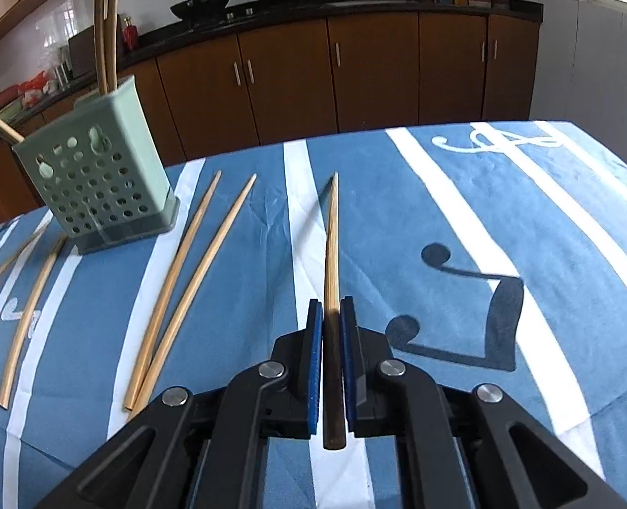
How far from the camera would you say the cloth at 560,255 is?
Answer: 0.19m
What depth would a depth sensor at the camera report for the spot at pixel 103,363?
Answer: 0.18m
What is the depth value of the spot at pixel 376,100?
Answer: 1.29m
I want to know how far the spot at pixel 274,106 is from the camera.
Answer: 1.27m
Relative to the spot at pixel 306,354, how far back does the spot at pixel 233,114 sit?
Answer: 1.19m
